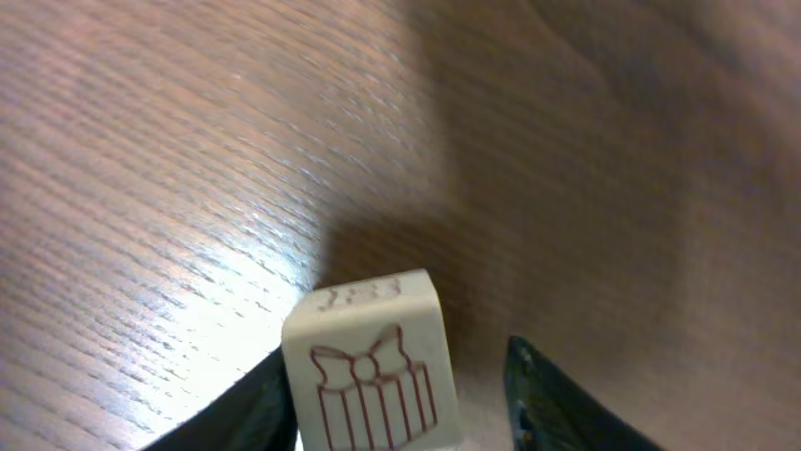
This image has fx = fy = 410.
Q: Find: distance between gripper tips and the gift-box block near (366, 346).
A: 2.4 cm
